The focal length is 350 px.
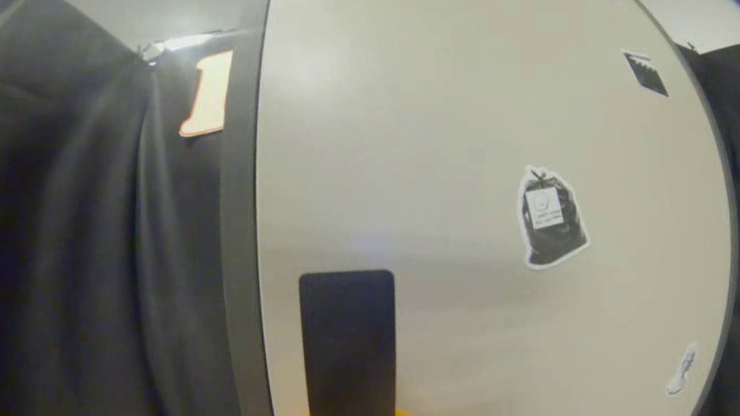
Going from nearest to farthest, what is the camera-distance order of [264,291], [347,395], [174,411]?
1. [347,395]
2. [264,291]
3. [174,411]

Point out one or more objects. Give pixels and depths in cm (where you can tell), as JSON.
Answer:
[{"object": "shoe cabinet door", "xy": [476, 195], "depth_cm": 16.1}, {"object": "dark bag", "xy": [552, 218]}, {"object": "flat handle", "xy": [347, 385], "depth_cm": 9.8}]

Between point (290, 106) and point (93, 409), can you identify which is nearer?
point (290, 106)

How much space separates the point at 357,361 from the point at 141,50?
3.656 ft

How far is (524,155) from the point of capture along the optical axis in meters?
0.17

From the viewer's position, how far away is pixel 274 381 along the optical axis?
134mm

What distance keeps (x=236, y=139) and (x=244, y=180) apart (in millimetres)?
25

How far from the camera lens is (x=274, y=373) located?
0.14 m

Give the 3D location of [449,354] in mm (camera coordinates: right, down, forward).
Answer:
(39, 78, 148)

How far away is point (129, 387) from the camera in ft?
1.68

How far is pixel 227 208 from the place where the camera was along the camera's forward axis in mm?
149

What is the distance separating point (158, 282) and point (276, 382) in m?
0.64

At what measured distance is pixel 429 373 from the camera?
145 mm

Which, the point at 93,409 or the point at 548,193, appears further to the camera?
the point at 93,409

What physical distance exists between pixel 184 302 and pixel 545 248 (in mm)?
678

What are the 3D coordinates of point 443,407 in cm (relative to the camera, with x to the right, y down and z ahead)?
(3.8, 11.1, 14.2)

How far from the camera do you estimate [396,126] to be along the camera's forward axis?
164mm

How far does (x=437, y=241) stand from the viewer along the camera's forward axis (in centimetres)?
15.6
